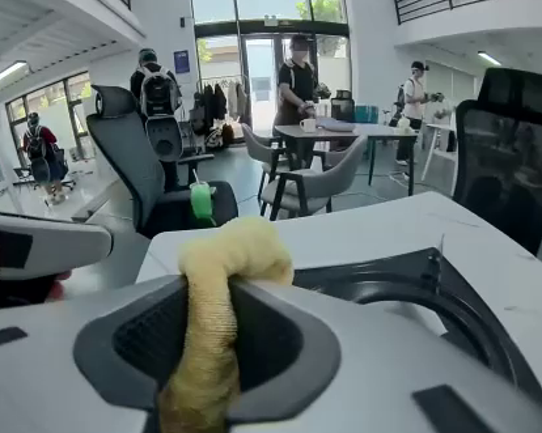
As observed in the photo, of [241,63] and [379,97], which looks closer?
[241,63]

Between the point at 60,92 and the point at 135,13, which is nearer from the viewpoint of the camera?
the point at 135,13

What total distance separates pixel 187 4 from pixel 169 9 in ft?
1.23

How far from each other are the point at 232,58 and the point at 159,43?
1.50 meters

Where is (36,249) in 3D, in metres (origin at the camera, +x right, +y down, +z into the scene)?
(-0.114, 0.024, 0.057)

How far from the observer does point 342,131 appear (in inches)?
56.66

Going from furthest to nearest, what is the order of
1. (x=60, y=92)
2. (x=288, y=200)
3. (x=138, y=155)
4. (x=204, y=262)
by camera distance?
(x=60, y=92) → (x=288, y=200) → (x=138, y=155) → (x=204, y=262)

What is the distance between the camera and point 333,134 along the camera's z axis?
53.58 inches

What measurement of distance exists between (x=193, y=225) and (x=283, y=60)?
413.3 centimetres

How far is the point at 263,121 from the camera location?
3.93m

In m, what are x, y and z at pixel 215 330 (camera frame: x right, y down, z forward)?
(-0.024, 0.056, 0.090)

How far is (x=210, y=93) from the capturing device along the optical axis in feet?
10.29

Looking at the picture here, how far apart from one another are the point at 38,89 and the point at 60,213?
3.78 meters

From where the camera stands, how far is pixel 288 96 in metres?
1.83

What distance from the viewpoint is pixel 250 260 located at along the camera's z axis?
0.11 metres

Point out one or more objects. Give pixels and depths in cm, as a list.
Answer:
- cloth (212, 334): 9.0 cm

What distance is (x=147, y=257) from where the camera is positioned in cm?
28.5

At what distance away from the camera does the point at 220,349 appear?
92mm
